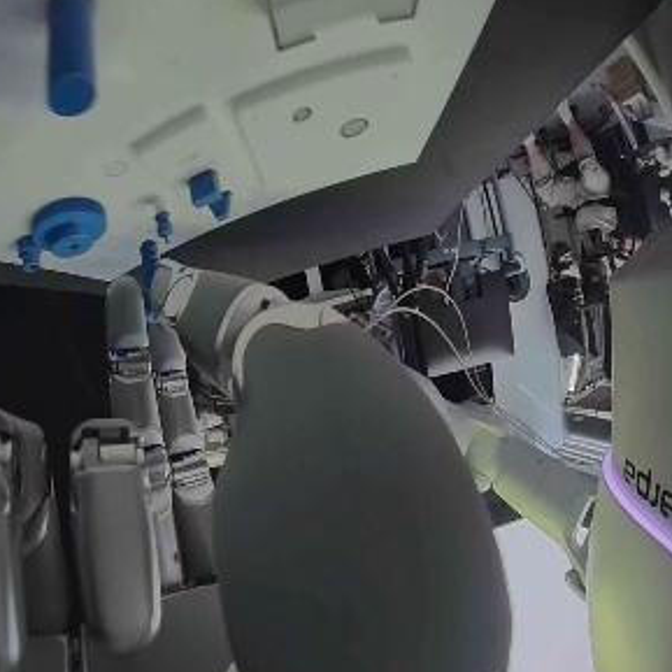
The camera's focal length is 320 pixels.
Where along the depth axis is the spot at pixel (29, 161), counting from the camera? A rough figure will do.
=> 11 centimetres
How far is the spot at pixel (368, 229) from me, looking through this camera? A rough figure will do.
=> 57 centimetres
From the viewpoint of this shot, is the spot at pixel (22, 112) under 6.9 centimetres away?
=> No
